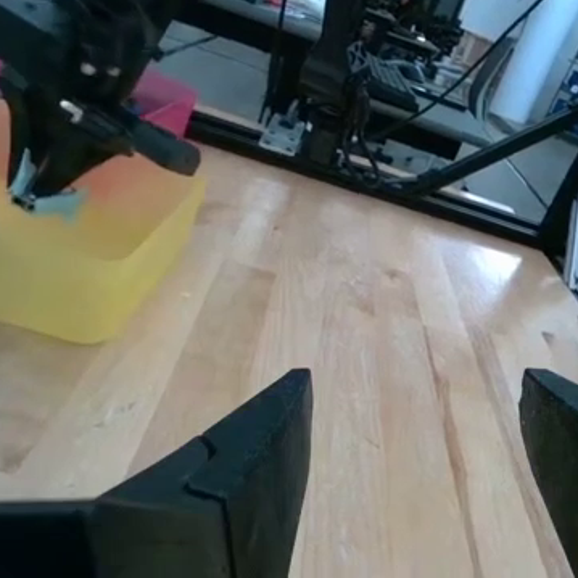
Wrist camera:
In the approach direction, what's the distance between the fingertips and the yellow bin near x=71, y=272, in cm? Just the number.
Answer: 18.3
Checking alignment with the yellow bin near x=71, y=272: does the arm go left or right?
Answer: left
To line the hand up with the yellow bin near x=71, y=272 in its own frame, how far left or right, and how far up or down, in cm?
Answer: 17.6 to the left and 3.3 down
